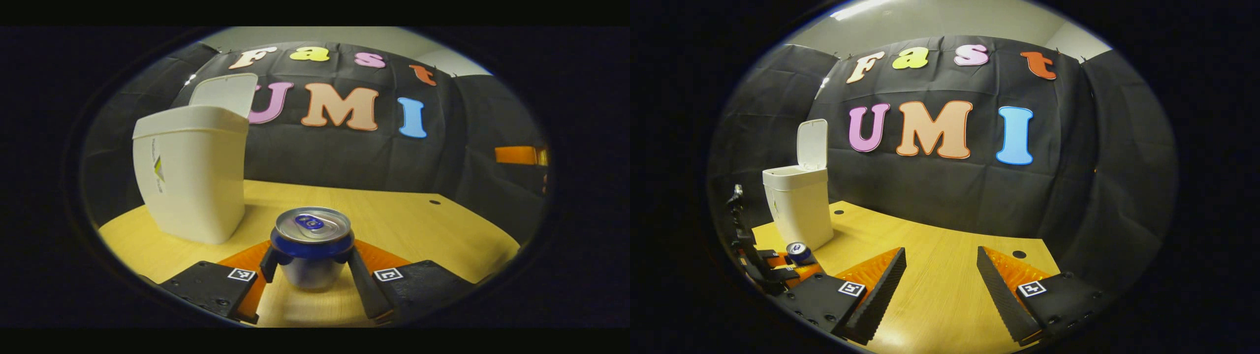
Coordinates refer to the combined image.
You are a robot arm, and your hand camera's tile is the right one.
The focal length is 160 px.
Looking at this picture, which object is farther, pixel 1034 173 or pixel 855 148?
pixel 855 148

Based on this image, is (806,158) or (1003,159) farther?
(1003,159)

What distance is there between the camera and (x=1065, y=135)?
50.7 centimetres

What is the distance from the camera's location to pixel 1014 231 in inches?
25.79

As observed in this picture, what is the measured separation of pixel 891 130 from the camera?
0.692 m

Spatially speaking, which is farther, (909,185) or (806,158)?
(909,185)

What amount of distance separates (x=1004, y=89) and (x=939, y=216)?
71.6cm

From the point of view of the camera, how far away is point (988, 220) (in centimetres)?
67.5

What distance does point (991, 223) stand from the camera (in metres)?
0.673

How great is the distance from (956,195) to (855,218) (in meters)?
0.477

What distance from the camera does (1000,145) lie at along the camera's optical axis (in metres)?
0.595

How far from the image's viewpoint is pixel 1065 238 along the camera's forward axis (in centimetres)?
59.5

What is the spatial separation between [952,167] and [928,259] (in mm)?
415

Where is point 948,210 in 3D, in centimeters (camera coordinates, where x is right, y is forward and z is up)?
(3.4, 70.8, -8.7)

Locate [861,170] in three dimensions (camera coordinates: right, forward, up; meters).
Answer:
(-0.413, 0.777, 0.136)

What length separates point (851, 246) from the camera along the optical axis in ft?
1.491

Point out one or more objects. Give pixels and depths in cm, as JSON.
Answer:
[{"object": "black cloth wall", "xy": [1073, 196], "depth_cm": 55.1}, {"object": "wooden table", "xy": [945, 296], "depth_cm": 30.5}]

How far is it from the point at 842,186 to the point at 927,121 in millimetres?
649
